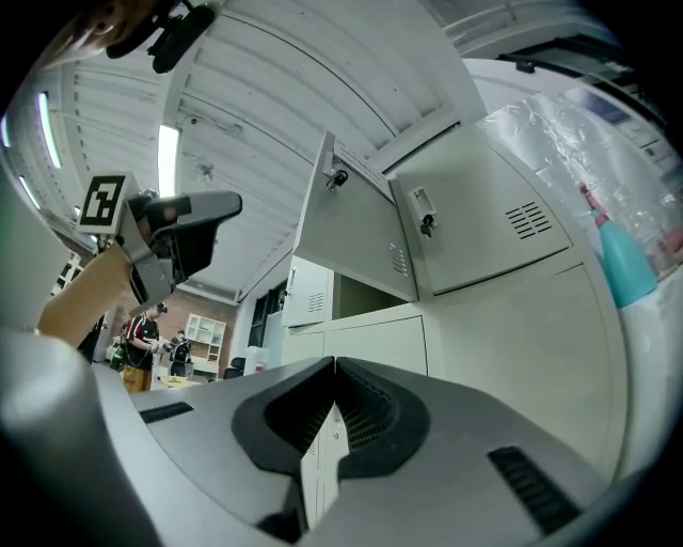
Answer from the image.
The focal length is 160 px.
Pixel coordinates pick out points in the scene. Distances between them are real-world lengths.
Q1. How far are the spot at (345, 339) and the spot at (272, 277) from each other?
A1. 112.7 inches

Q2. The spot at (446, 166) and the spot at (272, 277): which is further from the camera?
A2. The spot at (272, 277)

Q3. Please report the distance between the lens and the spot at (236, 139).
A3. 42.0 inches

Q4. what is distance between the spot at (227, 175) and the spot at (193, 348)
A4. 165.9 inches

